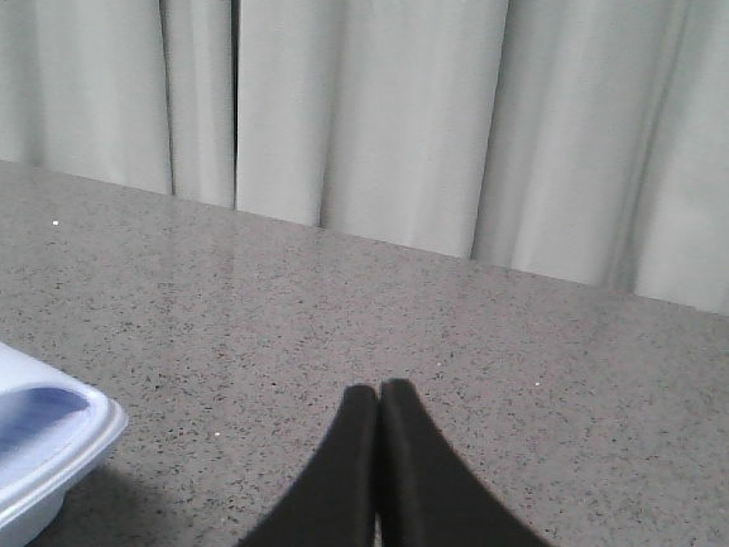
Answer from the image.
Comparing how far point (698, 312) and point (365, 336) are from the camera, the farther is point (698, 312).
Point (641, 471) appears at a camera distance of 388 millimeters.
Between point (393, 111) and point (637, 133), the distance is 235 millimeters.
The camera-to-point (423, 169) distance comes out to 620 millimeters.
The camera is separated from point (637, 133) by 580 millimeters.
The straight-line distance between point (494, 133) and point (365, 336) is 261 millimeters.
